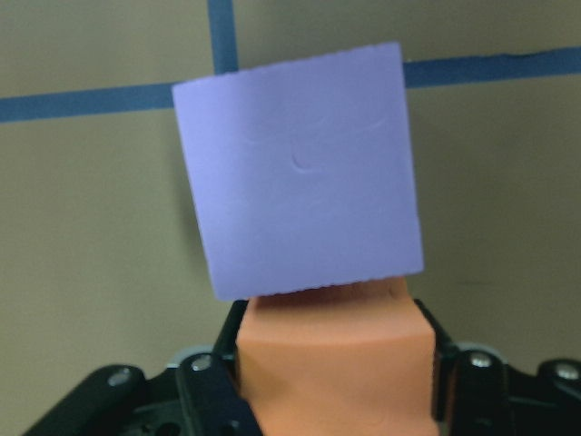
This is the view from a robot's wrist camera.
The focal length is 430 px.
[request] Pixel [16, 129] or pixel [351, 317]: which one is nearer the camera?
[reply] pixel [351, 317]
[request] What is the depth value of pixel [515, 324]?
[reply] about 180 mm
[request] Which object lies further away from the lens, pixel [492, 137] or pixel [317, 93]?
[reply] pixel [492, 137]
[request] Between pixel [201, 210] and pixel [505, 171], which is nearer the lens?
[reply] pixel [201, 210]
[request] Calculate the distance from pixel [201, 210] to pixel [16, 129].
[reply] about 117 mm
